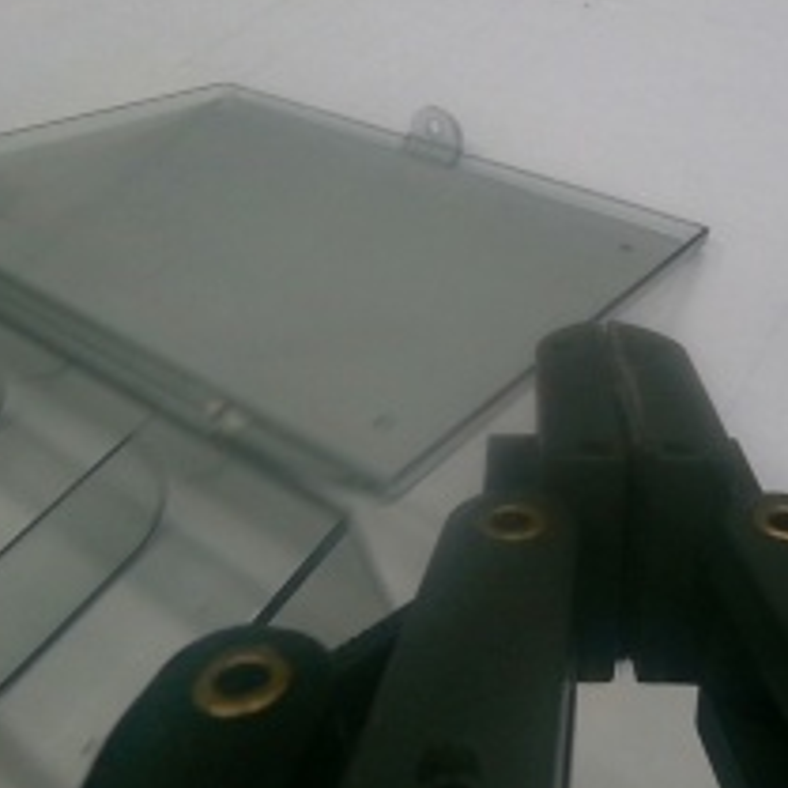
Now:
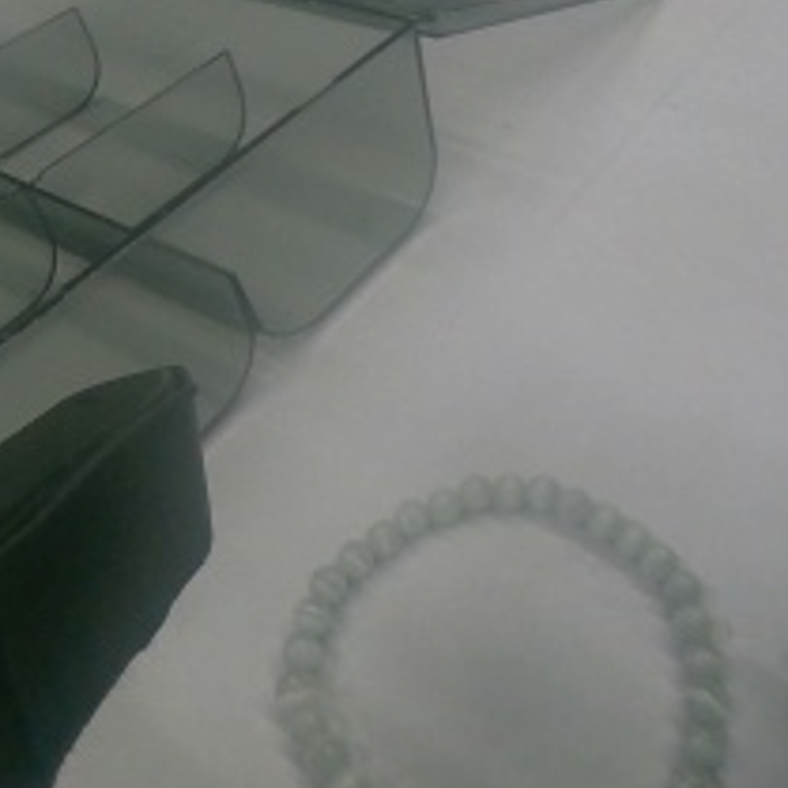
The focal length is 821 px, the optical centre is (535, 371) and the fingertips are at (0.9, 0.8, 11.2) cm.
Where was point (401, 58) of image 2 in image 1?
[341, 568]
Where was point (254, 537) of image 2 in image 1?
out of view
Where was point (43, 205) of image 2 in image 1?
out of view
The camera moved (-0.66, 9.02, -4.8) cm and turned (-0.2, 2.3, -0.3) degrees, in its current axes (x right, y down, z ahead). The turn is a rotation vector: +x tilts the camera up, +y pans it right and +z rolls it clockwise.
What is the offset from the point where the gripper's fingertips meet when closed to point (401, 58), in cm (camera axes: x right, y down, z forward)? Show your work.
Same point in image 1: (341, 568)
Lens distortion: small
Corrected for the turn = (341, 568) rotated by (0.2, -2.3, 0.3) degrees = (305, 566)
Parallax in y = 566 − 58 = 508 px
Pixels from centre = 566 − 371 = 195 px
Depth = (focal length × move down − pixels from centre × move ahead) ÷ parallax = (821 × 9.02 − 195 × (-4.8)) ÷ 508 = (7405.42 − (-936)) ÷ 508 = 8341.42 ÷ 508 = 16.4 cm
Right of the camera = (x − centre x) × depth ÷ focal length = (401 − 535) × 16.4 ÷ 821 = -2.7 cm
Down from the camera = (y − centre y) × depth ÷ focal length = (58 − 371) × 16.4 ÷ 821 = -6.3 cm
Offset = (right, down, depth) − fingertips = (-2.7, -6.3, 16.4) − (0.9, 0.8, 11.2) = (-3.6, -7.1, 5.2) cm
Between the fingers? no
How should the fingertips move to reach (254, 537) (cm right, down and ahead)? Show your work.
Same point in image 1: out of view, so can't triangulate
Depth by eye ≈ 14.0 cm
Right of the camera = (x − centre x) × depth ÷ focal length = (254 − 535) × 14.0 ÷ 821 = -4.8 cm
Down from the camera = (y − centre y) × depth ÷ focal length = (537 − 371) × 14.0 ÷ 821 = 2.8 cm
Offset = (right, down, depth) − fingertips = (-4.8, 2.8, 14.0) − (0.9, 0.8, 11.2) = (-5.7, 2.0, 2.8) cm
Between the fingers? no
